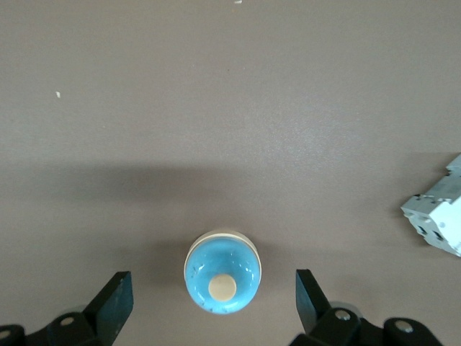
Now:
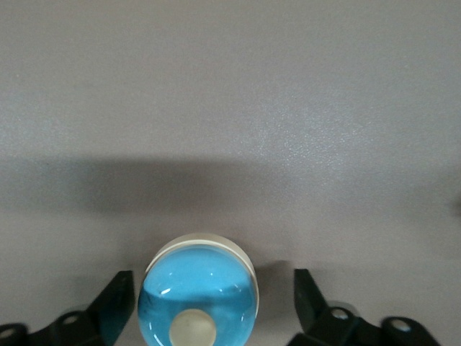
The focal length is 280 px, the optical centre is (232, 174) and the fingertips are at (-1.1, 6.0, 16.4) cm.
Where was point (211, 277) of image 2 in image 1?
[232, 256]
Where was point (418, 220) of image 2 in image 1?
[367, 220]
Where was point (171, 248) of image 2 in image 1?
[204, 239]
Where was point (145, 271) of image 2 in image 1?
[189, 252]
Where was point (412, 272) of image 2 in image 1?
[363, 255]
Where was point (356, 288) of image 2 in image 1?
[326, 266]
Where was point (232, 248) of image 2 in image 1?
[244, 238]
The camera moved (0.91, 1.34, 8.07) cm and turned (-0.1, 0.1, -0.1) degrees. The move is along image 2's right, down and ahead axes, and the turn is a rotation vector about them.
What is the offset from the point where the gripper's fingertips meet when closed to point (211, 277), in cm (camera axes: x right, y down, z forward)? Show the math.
In image 1: (232, 256)
Lens distortion: small
Without the rotation = (232, 256) rotated by (0.1, -0.1, 0.1) degrees = (231, 255)
Disparity in y = 255 - 277 = -22 px
Pixels from centre = 255 - 174 = 81 px
Depth = (focal length * move down - pixels from centre * move ahead) / disparity = (280 * 1.34 - 81 * 8.07) / (-22) = (375.2 - 653.67) / (-22) = -278.47 / (-22) = 12.7 cm
Right of the camera = (x - centre x) * depth / focal length = (211 - 232) * 12.7 / 280 = -1.0 cm
Down from the camera = (y - centre y) * depth / focal length = (277 - 174) * 12.7 / 280 = 4.7 cm
Offset = (right, down, depth) - fingertips = (-1.0, 4.7, 12.7) - (-1.1, 6.0, 16.4) = (0.1, -1.3, -3.7) cm
Between the fingers? maybe
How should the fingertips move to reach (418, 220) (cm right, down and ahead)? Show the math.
In image 1: (367, 220)
Lens distortion: small
Without the rotation = (367, 220) rotated by (0.1, -0.1, 0.1) degrees = (366, 220)
Disparity in x = 366 - 418 = -52 px
Pixels from centre = 366 - 232 = 134 px
Depth = (focal length * move right - pixels from centre * move ahead) / disparity = (280 * 0.91 - 134 * 8.07) / (-52) = (254.8 - 1081.38) / (-52) = -826.58 / (-52) = 15.9 cm
Right of the camera ≈ 10.8 cm
Down from the camera ≈ 2.7 cm
Offset = (right, down, depth) - fingertips = (10.8, 2.7, 15.9) - (-1.1, 6.0, 16.4) = (11.9, -3.3, -0.5) cm
Between the fingers? no
